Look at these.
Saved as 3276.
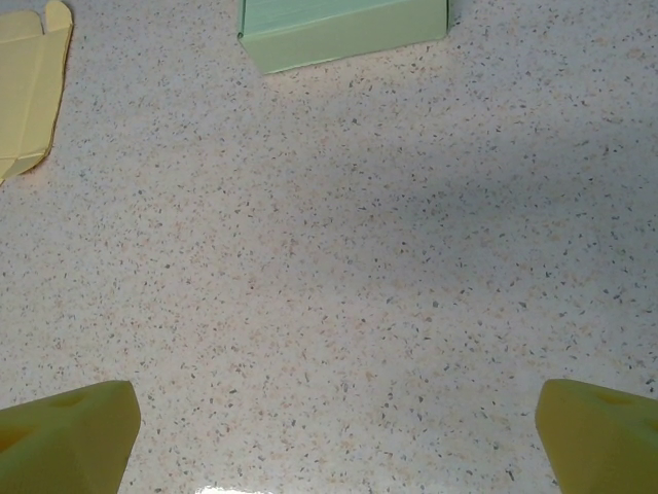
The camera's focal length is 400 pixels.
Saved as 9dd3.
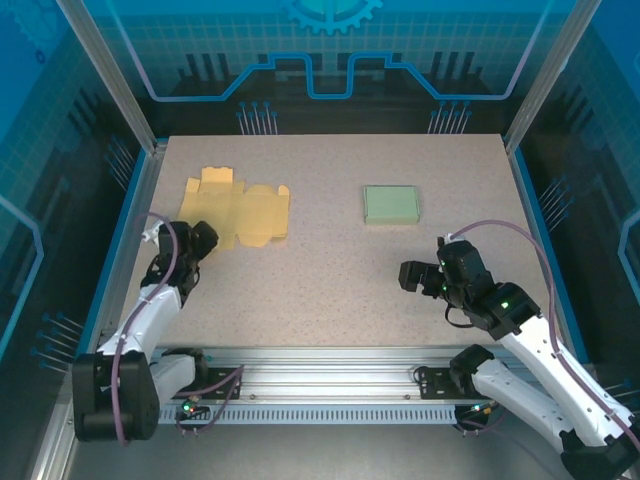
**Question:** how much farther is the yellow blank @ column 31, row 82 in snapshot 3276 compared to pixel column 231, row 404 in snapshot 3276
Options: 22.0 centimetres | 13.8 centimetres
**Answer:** 13.8 centimetres

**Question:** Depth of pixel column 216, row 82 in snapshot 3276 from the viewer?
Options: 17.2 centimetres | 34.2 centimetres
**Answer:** 34.2 centimetres

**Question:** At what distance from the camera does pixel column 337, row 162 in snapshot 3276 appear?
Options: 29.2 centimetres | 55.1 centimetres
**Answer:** 29.2 centimetres

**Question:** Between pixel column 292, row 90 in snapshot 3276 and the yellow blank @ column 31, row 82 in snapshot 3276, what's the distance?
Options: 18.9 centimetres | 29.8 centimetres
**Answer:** 29.8 centimetres

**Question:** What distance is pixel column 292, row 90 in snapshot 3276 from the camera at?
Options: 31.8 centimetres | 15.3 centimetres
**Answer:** 31.8 centimetres

